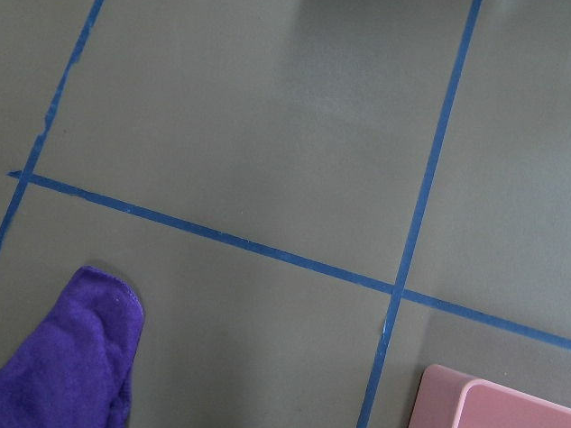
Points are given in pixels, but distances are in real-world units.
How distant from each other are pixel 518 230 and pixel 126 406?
439 mm

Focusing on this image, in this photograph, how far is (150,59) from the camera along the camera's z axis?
0.455 metres

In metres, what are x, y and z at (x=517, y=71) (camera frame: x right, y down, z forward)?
(0.261, -0.161, 0.467)

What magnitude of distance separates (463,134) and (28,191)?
0.466 m

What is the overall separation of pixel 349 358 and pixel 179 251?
204mm

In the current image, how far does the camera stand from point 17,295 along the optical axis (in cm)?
42.0

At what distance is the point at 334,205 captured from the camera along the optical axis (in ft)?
1.445

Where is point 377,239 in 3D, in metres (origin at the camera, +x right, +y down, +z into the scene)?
(0.096, 0.026, 0.437)

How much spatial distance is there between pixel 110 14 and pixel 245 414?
1.471 feet

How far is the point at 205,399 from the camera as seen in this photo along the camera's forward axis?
0.412m

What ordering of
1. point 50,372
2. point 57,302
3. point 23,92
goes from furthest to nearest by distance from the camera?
point 23,92, point 57,302, point 50,372

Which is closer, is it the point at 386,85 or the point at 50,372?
the point at 50,372

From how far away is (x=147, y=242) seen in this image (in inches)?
16.93

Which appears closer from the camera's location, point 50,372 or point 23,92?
point 50,372

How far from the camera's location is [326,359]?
0.420m

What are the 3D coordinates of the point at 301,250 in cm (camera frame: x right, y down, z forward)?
(1.7, 3.7, 43.3)

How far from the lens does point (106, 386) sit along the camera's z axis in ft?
1.248

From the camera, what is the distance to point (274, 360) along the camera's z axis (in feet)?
1.372

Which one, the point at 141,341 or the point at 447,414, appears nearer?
the point at 447,414

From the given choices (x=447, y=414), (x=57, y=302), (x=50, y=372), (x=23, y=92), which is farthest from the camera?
(x=23, y=92)

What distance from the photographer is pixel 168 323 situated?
16.58 inches

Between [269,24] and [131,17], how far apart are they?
0.501 feet

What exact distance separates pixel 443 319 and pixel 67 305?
37.7cm
